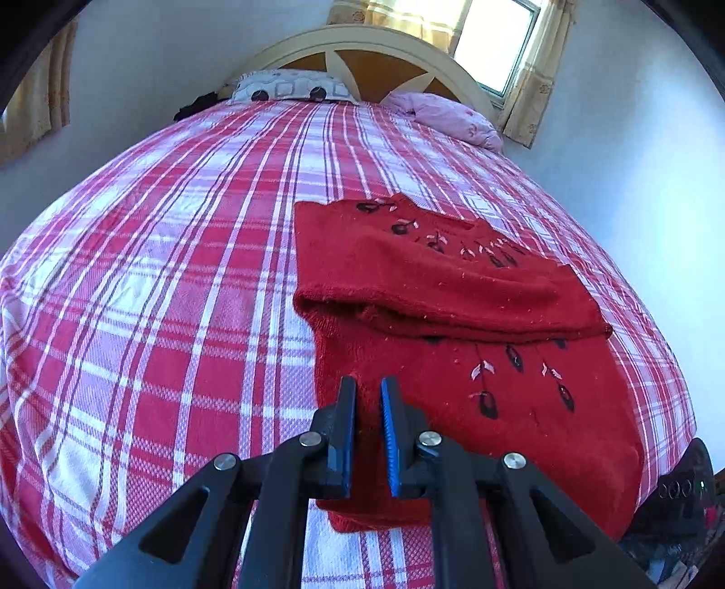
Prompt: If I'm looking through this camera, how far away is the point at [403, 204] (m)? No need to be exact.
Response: approximately 0.37 m

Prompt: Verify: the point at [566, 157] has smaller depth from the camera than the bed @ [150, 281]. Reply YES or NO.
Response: NO

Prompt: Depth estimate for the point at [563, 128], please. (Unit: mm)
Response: approximately 1244 mm

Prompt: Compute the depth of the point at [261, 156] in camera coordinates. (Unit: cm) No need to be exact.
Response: approximately 41 cm

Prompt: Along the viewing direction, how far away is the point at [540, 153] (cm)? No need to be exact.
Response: approximately 143 cm

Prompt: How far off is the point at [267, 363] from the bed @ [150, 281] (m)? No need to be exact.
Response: approximately 0.14 m

